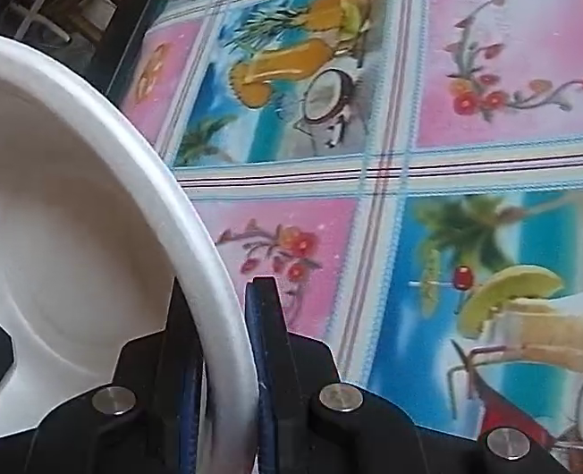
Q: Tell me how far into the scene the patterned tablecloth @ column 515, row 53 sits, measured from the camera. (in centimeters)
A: Approximately 21.0 centimeters
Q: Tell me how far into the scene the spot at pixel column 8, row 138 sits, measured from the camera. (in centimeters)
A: Approximately 12.4 centimeters
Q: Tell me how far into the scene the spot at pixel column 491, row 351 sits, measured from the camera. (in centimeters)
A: Approximately 17.3 centimeters
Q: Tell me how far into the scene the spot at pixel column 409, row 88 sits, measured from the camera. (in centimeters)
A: Approximately 23.5 centimeters
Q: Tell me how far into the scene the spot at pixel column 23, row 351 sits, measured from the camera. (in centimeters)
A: Approximately 15.1 centimeters
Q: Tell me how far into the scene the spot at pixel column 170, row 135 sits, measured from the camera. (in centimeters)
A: Approximately 31.7 centimeters
